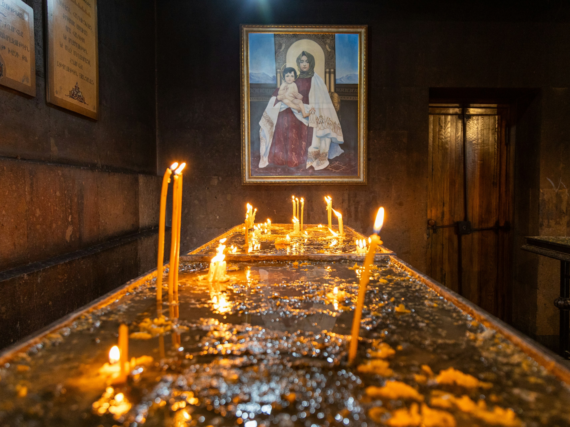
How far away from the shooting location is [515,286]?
4.87 meters

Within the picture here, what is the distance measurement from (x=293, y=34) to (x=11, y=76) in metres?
3.25

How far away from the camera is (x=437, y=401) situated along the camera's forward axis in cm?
60

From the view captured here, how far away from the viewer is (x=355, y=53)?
4557mm

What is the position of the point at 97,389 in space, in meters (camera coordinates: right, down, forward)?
(-0.34, 0.32, 0.66)

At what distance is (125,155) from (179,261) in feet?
8.34

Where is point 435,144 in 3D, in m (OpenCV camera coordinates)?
(2.17, -0.99, 5.08)

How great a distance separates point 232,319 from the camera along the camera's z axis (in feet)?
3.35

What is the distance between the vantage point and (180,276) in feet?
5.07

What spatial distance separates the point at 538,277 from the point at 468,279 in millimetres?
888

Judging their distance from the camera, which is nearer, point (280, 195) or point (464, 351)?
point (464, 351)

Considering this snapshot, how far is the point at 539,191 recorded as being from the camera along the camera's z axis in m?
4.49

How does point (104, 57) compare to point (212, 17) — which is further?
point (212, 17)

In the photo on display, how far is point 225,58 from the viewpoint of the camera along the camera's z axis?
463cm

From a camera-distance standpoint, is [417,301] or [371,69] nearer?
[417,301]

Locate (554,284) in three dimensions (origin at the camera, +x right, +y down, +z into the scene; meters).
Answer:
(3.42, 0.90, 4.44)

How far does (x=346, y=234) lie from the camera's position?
2.89m

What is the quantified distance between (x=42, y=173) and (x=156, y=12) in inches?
124

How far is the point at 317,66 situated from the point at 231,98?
1.19 metres

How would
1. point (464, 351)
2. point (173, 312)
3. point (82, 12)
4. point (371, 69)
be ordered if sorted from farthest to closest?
1. point (371, 69)
2. point (82, 12)
3. point (173, 312)
4. point (464, 351)

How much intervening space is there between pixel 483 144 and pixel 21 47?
210 inches

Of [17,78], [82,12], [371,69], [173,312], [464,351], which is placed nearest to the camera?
[464,351]

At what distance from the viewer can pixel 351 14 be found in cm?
460
